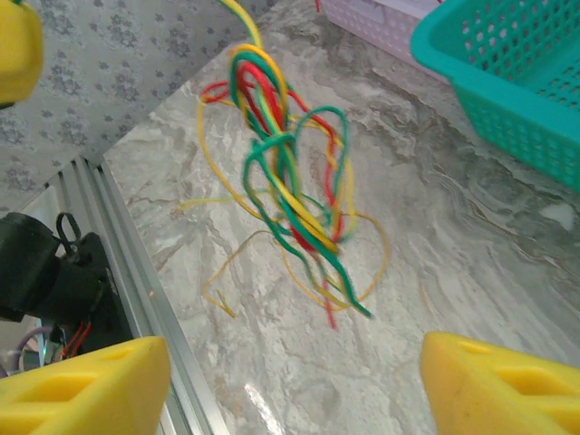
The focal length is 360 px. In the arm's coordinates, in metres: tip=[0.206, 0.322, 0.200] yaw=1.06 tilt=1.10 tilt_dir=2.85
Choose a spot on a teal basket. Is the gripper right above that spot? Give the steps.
Teal basket: at (506, 54)
Where the gripper would land: (405, 417)
Gap right in the image ≈ 0.137 m
Gap up in the image ≈ 0.246 m
Image right, in the arm's axes = (cos(yaw), sin(yaw)) = (cos(1.06), sin(1.06)) = (0.489, 0.872)
Image up, in the arm's axes = (-sin(yaw), cos(yaw)) = (-0.872, 0.489)
Move = gap right * image right + gap up * image up = 0.137 * (0.489, 0.872) + 0.246 * (-0.872, 0.489) = (-0.148, 0.240) m
Goal = tip + move = (0.206, 0.322) + (-0.148, 0.240) = (0.058, 0.562) m
Distance to move = sqrt((-0.148)^2 + 0.240^2) = 0.282 m
Lined up (within 0.02 m)? 0.282 >= 0.02, so no
